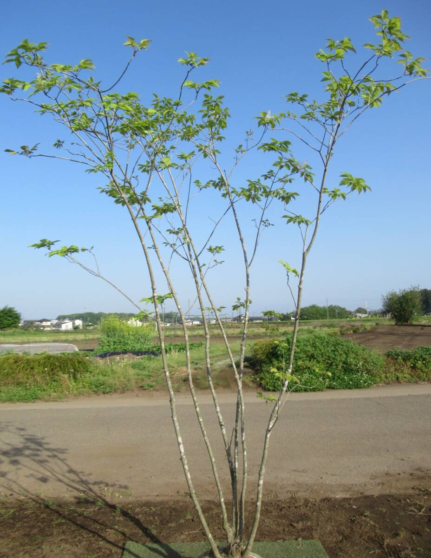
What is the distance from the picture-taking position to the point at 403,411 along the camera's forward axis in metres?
6.89

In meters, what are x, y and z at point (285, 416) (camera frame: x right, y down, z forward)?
(0.97, 1.90, 6.71)

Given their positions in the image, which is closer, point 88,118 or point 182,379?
point 88,118

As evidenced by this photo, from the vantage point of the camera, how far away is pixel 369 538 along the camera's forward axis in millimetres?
3385

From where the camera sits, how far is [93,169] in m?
3.16

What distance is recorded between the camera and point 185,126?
354 cm

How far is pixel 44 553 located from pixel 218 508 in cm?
133

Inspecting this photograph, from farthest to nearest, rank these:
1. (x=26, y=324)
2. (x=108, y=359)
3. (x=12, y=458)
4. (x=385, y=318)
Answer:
(x=26, y=324) > (x=385, y=318) > (x=108, y=359) > (x=12, y=458)

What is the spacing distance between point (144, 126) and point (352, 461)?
3.82 m

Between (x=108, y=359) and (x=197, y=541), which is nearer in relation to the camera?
(x=197, y=541)

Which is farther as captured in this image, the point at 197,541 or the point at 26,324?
the point at 26,324

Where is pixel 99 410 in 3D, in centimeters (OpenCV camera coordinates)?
(-181, 204, 754)

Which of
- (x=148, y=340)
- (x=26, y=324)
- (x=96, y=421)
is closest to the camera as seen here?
(x=96, y=421)

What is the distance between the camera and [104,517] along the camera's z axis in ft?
12.6

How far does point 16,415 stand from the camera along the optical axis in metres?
7.31

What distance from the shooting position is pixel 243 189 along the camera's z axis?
3566 millimetres

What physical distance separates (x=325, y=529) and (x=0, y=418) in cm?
541

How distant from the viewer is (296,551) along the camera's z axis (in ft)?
10.6

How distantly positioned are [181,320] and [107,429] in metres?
3.88

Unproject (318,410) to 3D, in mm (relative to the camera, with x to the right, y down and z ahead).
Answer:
(1506, 1913, 7078)

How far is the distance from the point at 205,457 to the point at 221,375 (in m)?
4.25

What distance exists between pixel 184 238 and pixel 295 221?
79 centimetres

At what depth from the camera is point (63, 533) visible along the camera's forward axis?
357 centimetres
